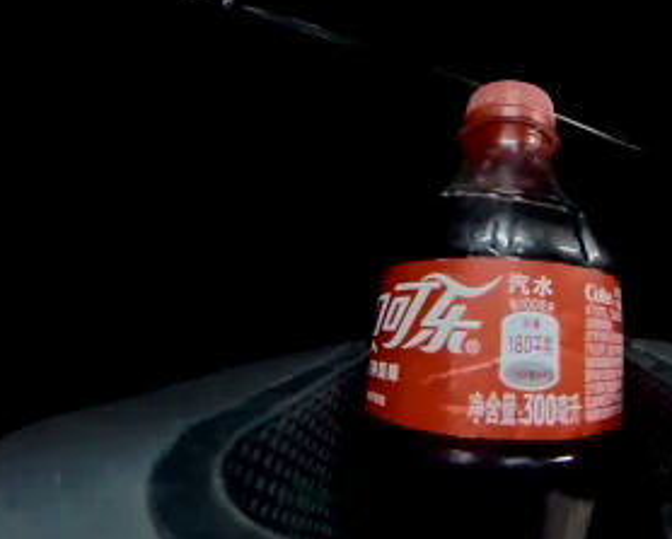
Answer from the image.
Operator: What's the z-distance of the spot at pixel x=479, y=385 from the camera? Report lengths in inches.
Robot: approximately 3.6 inches
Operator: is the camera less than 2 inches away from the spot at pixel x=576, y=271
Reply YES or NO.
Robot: NO
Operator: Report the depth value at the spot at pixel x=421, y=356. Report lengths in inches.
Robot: approximately 4.0 inches
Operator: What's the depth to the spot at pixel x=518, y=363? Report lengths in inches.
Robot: approximately 3.4 inches
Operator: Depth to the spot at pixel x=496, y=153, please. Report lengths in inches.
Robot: approximately 3.9 inches
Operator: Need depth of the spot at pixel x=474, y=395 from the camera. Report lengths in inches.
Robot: approximately 3.6 inches
